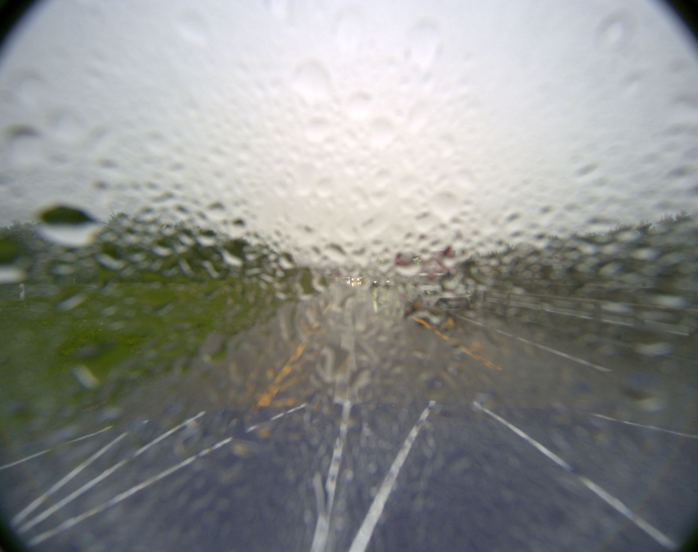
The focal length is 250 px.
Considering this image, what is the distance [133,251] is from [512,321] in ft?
179

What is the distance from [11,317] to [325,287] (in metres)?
26.7

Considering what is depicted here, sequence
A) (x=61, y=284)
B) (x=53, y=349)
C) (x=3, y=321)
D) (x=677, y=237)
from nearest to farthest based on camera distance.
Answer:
(x=53, y=349)
(x=3, y=321)
(x=677, y=237)
(x=61, y=284)

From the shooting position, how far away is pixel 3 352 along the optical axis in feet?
18.6

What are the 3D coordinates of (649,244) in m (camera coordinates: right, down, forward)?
(37.70, -4.29, 30.89)

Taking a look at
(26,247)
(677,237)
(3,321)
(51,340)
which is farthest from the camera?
(26,247)

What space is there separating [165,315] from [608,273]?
5225 centimetres

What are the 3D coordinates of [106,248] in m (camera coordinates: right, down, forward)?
(-47.45, -5.91, 47.75)

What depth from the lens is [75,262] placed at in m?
46.4

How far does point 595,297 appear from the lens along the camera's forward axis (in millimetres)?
13174

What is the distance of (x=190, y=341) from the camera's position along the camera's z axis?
7.08 m

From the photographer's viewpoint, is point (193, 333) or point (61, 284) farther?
point (61, 284)

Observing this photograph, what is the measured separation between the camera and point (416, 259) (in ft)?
111

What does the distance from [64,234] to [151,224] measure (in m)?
18.8

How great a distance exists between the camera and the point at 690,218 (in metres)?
28.4

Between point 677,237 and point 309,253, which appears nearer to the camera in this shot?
point 309,253

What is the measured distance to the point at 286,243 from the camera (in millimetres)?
16316

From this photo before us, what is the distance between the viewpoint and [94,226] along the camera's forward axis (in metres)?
49.3

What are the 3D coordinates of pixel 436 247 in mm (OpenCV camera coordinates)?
(8995, -3310, 25555)

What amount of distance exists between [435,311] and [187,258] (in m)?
53.9

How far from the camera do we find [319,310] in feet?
39.7

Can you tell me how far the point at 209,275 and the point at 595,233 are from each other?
70291 mm

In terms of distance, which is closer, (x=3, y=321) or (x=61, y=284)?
(x=3, y=321)
